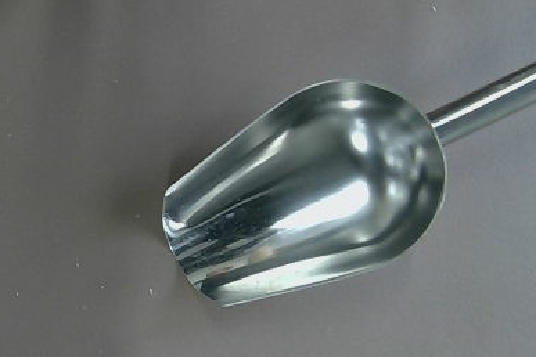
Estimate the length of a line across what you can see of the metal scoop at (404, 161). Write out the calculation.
Actual size: about 7.7 cm
Opposite edges: (353, 80), (436, 211)
Size in the image = sqrt((436 - 353)^2 + (211 - 80)^2) = 155 px
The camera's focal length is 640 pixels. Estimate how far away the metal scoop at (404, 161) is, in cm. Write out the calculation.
Depth = focal length * actual size / size in the image = 640 * 7.7 / 155 = 31.8 cm
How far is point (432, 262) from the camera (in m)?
0.356
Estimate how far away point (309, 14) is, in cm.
36.2
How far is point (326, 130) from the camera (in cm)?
33.2
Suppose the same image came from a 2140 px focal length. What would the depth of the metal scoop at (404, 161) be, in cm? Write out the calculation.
Depth = focal length * actual size / size in the image = 2140 * 7.7 / 155 = 106.3 cm
